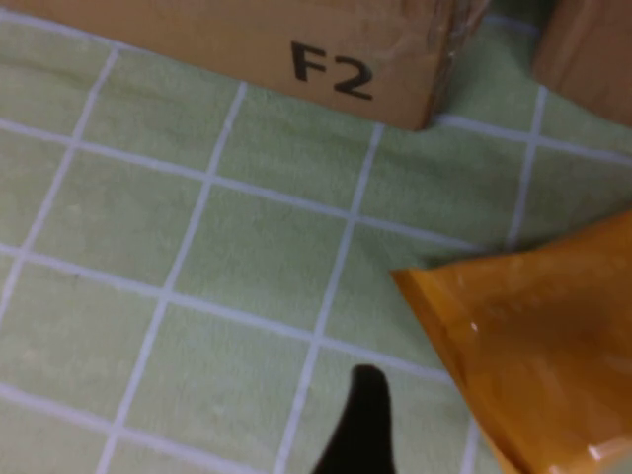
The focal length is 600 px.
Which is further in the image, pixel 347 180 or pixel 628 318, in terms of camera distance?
pixel 347 180

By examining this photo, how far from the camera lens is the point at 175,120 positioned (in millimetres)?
207

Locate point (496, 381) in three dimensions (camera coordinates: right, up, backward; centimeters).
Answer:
(5.0, -3.6, -16.6)

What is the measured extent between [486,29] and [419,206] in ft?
0.24

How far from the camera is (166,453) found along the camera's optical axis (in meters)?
0.18

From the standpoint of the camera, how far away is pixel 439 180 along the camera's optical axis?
19.9cm

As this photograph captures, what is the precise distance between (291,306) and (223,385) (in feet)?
0.10

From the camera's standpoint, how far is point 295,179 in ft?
0.66

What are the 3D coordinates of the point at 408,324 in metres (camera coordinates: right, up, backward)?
(0.029, -0.023, -0.185)

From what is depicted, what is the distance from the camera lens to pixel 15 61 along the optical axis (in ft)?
0.71

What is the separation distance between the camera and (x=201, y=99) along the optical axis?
20.9cm

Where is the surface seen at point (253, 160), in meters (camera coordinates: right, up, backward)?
(-0.021, 0.030, -0.203)

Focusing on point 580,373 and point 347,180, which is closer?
point 580,373

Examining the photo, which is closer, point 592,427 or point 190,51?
point 592,427

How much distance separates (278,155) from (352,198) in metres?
0.03

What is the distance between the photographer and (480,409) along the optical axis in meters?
0.17

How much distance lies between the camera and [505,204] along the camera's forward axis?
0.20 meters

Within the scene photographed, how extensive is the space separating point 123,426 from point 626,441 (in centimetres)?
14.0

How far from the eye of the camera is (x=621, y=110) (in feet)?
0.61

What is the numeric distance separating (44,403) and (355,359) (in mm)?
94
